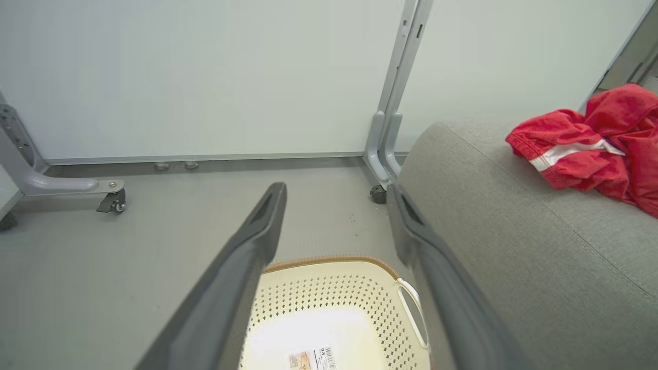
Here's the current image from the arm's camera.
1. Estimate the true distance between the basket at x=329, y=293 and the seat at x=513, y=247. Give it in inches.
Just about 14.3 in.
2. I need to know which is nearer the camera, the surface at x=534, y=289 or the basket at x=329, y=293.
The surface at x=534, y=289, it seems.
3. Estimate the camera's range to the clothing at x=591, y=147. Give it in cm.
Depth: 37.3 cm.
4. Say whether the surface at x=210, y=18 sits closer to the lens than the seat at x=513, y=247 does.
No.
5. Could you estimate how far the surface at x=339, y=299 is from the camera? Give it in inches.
Roughly 22.1 in.
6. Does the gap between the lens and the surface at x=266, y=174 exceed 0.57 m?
Yes.
